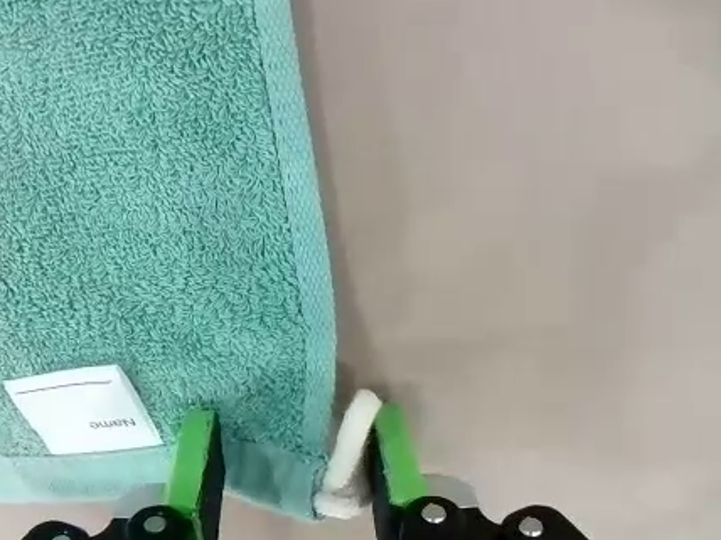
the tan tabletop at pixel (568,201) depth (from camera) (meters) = 0.142
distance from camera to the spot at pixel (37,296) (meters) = 0.133
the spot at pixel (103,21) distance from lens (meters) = 0.116
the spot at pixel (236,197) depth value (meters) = 0.132
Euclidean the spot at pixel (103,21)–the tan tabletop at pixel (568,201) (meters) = 0.114
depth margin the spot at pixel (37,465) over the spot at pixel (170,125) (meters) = 0.025
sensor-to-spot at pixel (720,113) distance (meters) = 0.140
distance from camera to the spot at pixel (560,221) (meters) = 0.144
